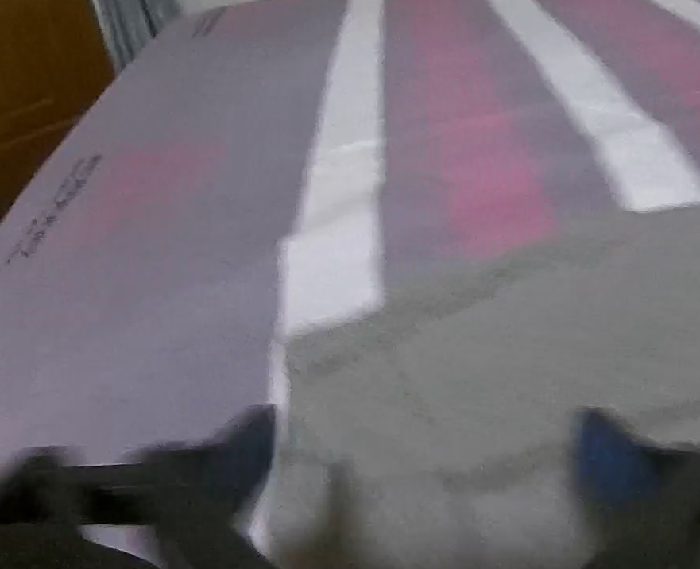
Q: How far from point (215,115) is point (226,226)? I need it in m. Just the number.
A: 0.224
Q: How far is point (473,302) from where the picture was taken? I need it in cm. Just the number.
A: 30.7
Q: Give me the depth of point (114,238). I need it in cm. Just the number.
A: 44.8
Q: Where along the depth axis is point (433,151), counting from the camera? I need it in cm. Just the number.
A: 43.7
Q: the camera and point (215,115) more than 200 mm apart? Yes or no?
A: Yes
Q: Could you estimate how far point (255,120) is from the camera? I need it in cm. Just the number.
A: 55.8
